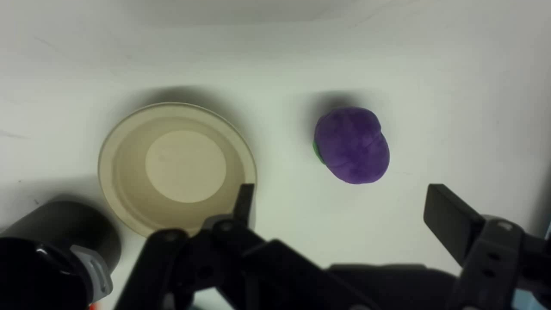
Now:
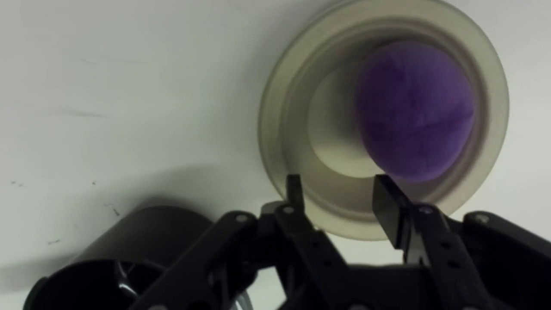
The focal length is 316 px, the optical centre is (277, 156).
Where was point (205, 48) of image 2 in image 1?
[100, 101]
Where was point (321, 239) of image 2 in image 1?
on the gripper
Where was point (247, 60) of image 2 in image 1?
[129, 111]
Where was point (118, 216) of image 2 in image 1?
[37, 204]
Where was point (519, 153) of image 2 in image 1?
[315, 186]
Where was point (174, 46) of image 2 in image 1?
[77, 98]
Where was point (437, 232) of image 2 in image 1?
on the gripper
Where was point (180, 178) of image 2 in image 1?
[82, 183]
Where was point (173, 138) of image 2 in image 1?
[77, 156]
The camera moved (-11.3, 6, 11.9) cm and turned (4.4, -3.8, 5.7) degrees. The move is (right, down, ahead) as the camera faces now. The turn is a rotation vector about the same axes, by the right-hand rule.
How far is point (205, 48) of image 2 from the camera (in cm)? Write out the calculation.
Match in image 1: (100, 101)
Lens distortion: small
Corrected for the turn = (100, 101) rotated by (-4.4, 3.8, -5.7) degrees = (125, 143)
Disparity in y = 143 − 48 = 95 px
Pixels from centre = 143 − 156 = -13 px
Depth = (focal length × move down − pixels from centre × move ahead) ÷ disparity = (316 × 6 − (-13) × 11.9) ÷ 95 = (1896 − (-154.7)) ÷ 95 = 2050.7 ÷ 95 = 21.6 cm
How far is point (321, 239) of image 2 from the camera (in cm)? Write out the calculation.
Match in image 1: it moves with the camera, so can't triangulate
Depth ≈ 9.9 cm
